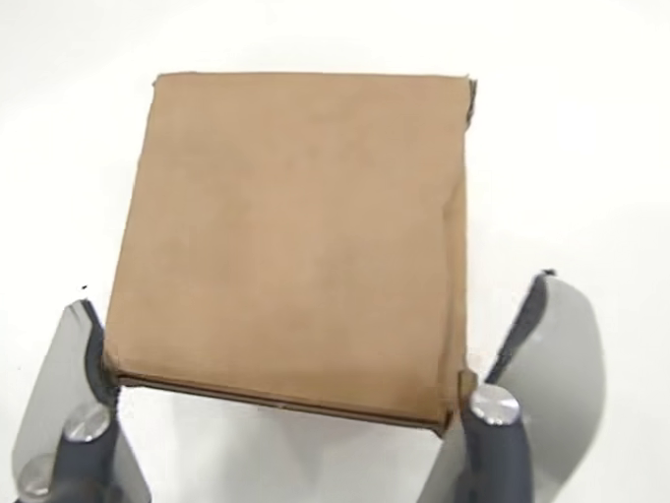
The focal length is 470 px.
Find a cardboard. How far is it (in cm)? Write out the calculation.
Position in the image: (294, 259)
Opposite edges: (122, 246), (465, 254)
Apparent size = √((465 − 122)² + (254 − 246)²) = 343 px
Actual size ≈ 7.8 cm
Depth = focal length × actual size / apparent size = 470 × 7.8 / 343 = 10.7 cm
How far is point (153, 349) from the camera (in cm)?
10.2
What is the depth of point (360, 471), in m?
0.17
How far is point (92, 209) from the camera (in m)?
0.21
